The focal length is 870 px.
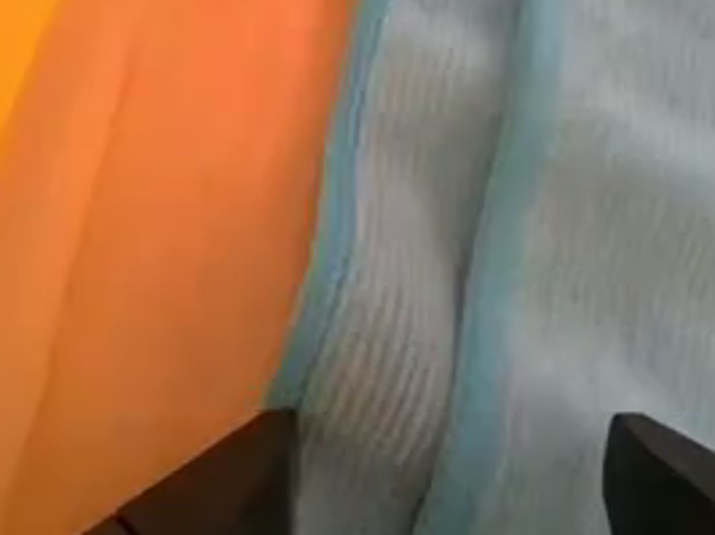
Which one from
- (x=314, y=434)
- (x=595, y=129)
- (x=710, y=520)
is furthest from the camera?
(x=595, y=129)

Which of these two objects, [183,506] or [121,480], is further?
[121,480]

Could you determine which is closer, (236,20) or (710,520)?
(710,520)

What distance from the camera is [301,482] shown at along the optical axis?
111 mm

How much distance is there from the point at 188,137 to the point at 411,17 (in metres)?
0.039

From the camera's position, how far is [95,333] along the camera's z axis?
4.65 inches

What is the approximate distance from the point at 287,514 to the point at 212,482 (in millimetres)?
17

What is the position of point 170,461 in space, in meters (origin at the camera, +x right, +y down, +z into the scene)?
(-0.025, 0.026, 0.115)

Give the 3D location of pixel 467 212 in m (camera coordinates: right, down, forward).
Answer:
(0.016, -0.008, 0.128)

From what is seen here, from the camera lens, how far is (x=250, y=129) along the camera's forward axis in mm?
130

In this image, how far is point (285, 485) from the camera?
0.300ft

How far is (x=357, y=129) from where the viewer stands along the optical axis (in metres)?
0.127

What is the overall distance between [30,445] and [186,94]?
54mm

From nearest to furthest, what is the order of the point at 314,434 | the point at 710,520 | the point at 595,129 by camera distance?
the point at 710,520, the point at 314,434, the point at 595,129

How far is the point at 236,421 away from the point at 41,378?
0.087 feet

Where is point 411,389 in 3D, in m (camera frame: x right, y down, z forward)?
(0.007, 0.016, 0.114)

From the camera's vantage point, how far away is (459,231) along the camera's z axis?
0.127 metres

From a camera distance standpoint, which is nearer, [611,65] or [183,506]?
[183,506]

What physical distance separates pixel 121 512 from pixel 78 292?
0.052 metres

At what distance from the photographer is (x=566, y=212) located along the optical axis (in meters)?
0.128

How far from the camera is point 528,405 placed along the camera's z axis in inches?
4.57

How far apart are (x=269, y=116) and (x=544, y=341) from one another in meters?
0.052

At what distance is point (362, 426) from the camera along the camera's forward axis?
4.44 inches
